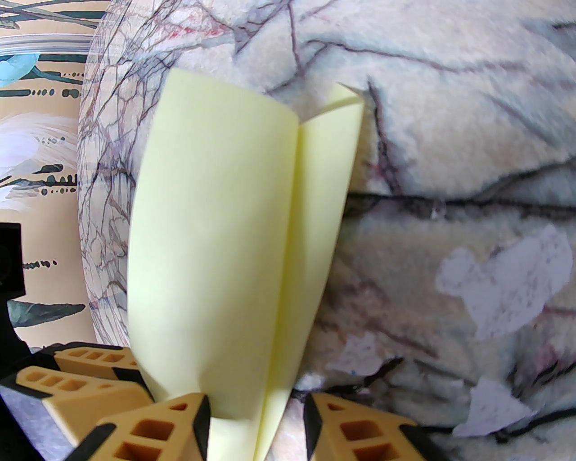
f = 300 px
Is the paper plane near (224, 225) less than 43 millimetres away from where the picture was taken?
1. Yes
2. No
2. No
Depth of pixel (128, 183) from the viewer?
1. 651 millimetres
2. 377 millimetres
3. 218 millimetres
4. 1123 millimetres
3. 218 millimetres
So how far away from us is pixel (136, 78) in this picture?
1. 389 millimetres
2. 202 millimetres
2. 202 millimetres
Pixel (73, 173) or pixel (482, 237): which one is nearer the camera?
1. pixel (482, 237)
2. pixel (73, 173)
1. pixel (482, 237)
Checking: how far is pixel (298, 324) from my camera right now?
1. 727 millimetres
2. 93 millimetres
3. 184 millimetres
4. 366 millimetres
2. 93 millimetres
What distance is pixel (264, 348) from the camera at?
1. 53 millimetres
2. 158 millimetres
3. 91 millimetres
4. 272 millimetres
3. 91 millimetres
